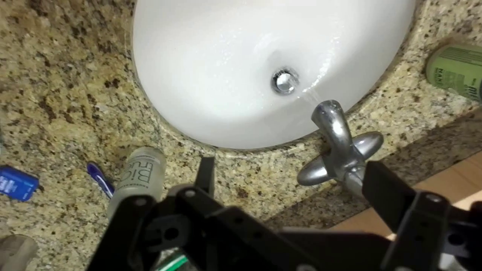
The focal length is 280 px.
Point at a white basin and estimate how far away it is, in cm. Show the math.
Location: (188, 75)
Opposite edges: (137, 74), (381, 74)
Apparent size = 381 - 137 = 244 px
True size ≈ 37.6 cm
Depth = focal length · true size / apparent size = 280 · 37.6 / 244 = 43.1 cm
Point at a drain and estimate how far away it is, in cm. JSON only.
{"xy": [285, 82], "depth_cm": 44.6}
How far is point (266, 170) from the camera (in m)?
0.470
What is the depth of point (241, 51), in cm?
40.8
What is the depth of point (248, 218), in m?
0.092
